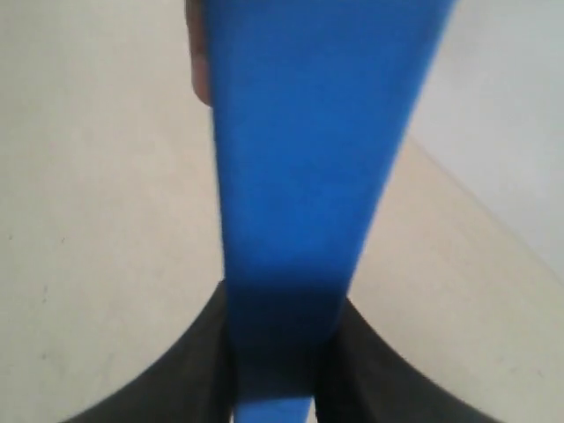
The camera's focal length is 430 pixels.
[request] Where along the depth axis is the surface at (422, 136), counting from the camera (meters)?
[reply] ~0.609 meters.
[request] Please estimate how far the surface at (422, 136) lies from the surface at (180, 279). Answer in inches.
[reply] ~15.1 inches.
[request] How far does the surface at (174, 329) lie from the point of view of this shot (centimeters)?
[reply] ~40.8 centimeters.
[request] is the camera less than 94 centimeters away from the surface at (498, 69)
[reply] Yep.
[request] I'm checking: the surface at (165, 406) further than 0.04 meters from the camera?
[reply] Yep.
